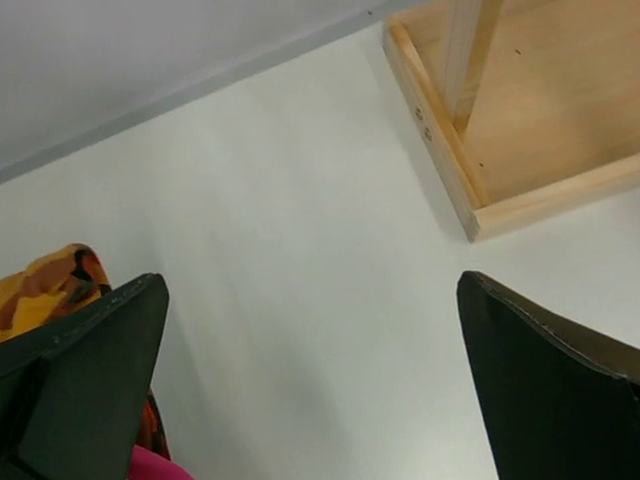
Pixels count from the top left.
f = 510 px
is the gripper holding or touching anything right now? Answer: there's nothing between its fingers, though the left one is right by some patterned fabric and may be touching it.
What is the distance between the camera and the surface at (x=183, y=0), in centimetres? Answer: about 47.3 cm
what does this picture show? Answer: a gripper's two dark fingers over a white surface, with a light wooden frame or tray at the top right and some patterned fabric at the left.
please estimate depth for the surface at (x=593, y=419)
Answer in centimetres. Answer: about 7.9 cm
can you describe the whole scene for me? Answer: two dark gripper fingers reach in from the bottom corners, open over a plain white surface. a light wooden piece with raised edges and an upright post sits at the top right, and there's orange, brown and black patterned fabric at the left with something bright pink below it. a pale grey area runs along the top left.
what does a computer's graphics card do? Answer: it processes and renders the images that get shown on the screen.
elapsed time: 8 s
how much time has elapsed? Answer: 8 seconds
